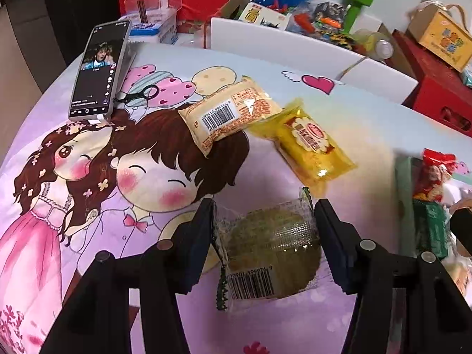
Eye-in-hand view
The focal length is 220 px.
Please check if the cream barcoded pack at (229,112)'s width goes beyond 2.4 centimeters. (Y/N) Y
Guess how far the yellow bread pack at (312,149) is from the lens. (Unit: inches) Approx. 7.9 inches
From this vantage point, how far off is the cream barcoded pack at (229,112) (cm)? Approx. 22.2 centimeters
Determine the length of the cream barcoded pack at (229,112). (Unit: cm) Approx. 9.5 centimeters
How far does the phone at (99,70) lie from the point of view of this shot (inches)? Approx. 8.9 inches
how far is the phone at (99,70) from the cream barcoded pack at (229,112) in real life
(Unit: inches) Approx. 8.1 inches
